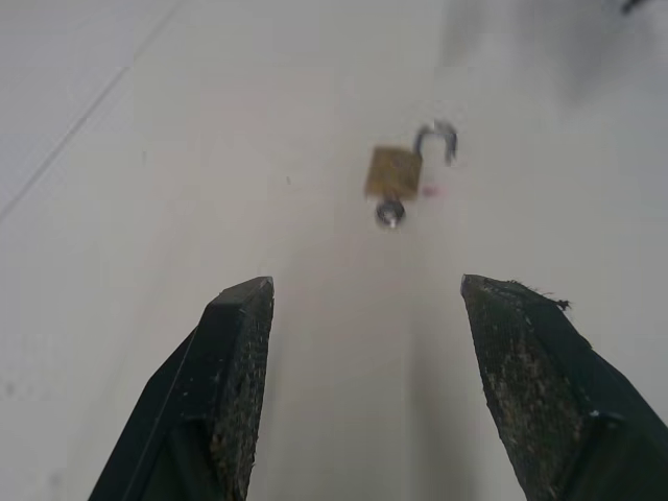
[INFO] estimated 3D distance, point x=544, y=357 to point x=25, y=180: 10.8 inches.
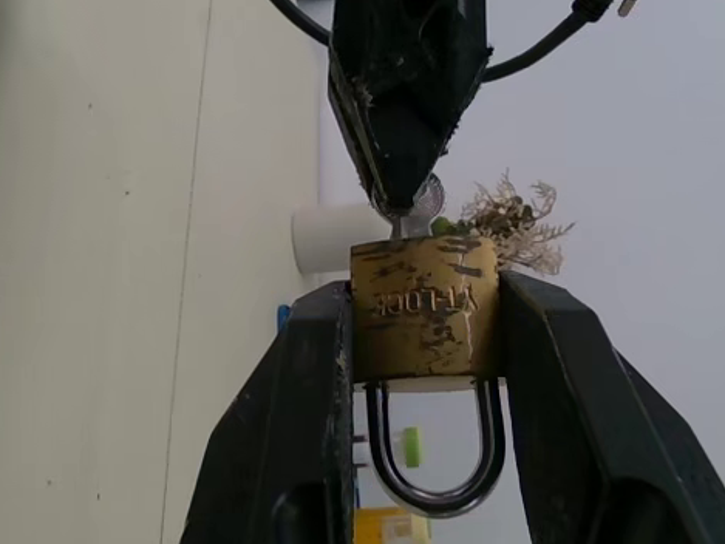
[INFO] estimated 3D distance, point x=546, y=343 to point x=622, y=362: 0.4 inches.
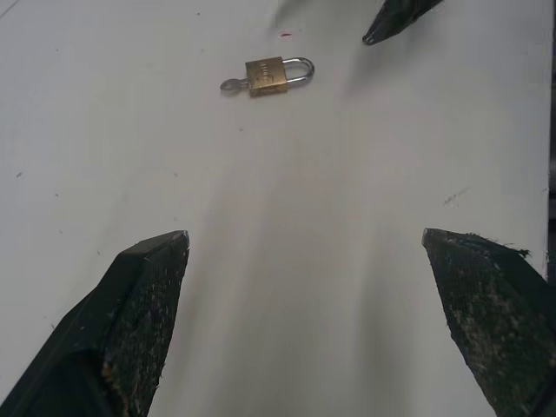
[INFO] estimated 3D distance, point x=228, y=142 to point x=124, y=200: 2.4 inches.
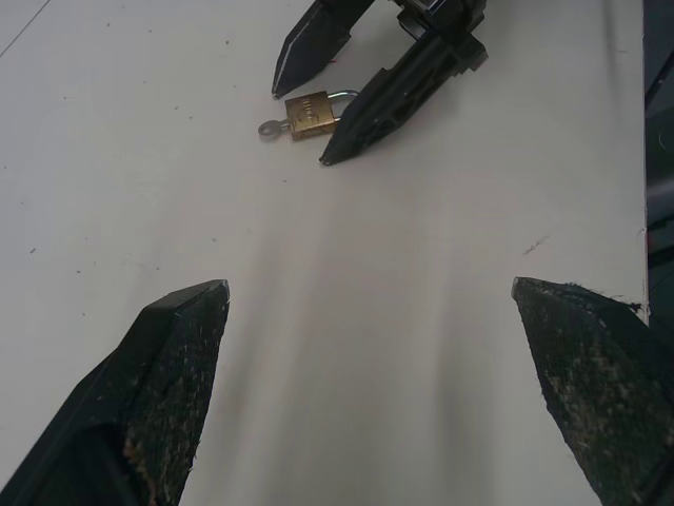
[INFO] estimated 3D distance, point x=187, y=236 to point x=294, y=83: 3.9 inches.
